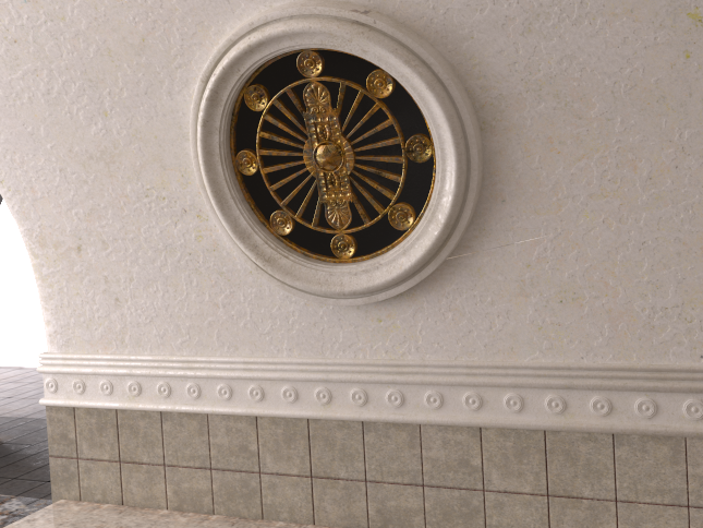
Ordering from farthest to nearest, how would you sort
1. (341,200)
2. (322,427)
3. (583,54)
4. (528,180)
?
(322,427) → (341,200) → (528,180) → (583,54)

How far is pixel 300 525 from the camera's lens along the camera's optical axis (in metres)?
4.21

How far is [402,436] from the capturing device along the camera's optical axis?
4.03 metres

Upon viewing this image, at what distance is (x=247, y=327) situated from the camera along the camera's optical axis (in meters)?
4.24

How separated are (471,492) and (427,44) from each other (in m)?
1.77

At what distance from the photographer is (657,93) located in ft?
11.1

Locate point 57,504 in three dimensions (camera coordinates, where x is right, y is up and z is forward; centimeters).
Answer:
(-143, -117, 463)

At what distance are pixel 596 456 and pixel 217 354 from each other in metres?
1.66

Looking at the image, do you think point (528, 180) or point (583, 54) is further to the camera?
point (528, 180)

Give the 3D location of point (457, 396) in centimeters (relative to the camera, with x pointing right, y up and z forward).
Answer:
(42, -53, 393)

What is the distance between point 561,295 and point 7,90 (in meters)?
2.57

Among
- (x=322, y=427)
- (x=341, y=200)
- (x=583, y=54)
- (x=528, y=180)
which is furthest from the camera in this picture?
(x=322, y=427)

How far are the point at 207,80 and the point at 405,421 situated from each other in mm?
1605

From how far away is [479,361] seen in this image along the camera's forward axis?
3881 mm

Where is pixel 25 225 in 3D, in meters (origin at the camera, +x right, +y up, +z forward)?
(-1.57, 0.19, 4.56)

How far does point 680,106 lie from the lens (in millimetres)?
3384

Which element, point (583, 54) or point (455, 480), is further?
point (455, 480)

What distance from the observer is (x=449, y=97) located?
3.57 metres

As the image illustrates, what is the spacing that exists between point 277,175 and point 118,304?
98 cm

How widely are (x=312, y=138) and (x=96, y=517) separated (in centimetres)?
204

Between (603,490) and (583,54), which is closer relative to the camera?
(583,54)

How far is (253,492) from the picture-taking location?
4309 mm

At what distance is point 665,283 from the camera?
3589mm
